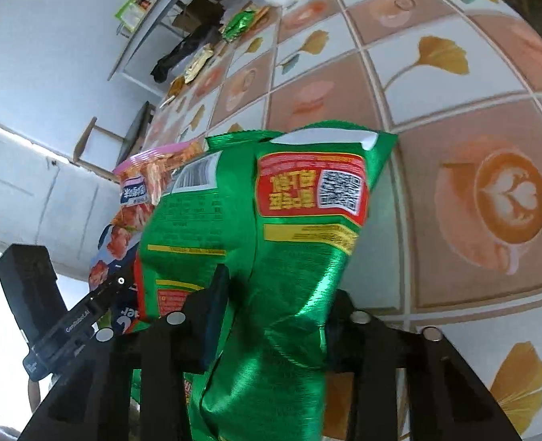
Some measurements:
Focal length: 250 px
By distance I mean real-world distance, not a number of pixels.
### What distance is there between the point at (302, 83) and the point at (400, 298)?
Approx. 0.214 metres.

### What distance is there between the point at (308, 181) and the point at (212, 7)?
Approx. 2.180 metres.

### What distance is there between the point at (172, 407) and the point at (334, 149)?
Approx. 0.120 metres.

### Please tell me the depth of the point at (172, 407) as seen from the camera.
Approx. 0.046 metres.

### Could you estimate how far the point at (334, 149) is from the camera?
Approx. 0.113 metres.

### The point at (308, 181) vs the point at (313, 97), which is nearer the lens?
The point at (308, 181).

### whats closer to the camera the point at (400, 298) or the point at (212, 7)
The point at (400, 298).

### Depth of the point at (302, 83) from the viewer?
Approx. 0.223 metres.

